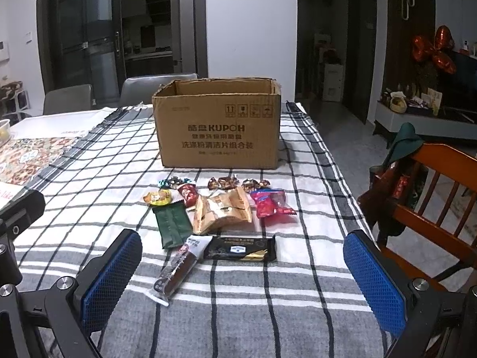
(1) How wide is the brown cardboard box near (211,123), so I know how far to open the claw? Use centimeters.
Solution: 23 cm
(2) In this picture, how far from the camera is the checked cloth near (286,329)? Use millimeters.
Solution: 205 mm
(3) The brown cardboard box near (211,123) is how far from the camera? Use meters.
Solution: 0.44 m
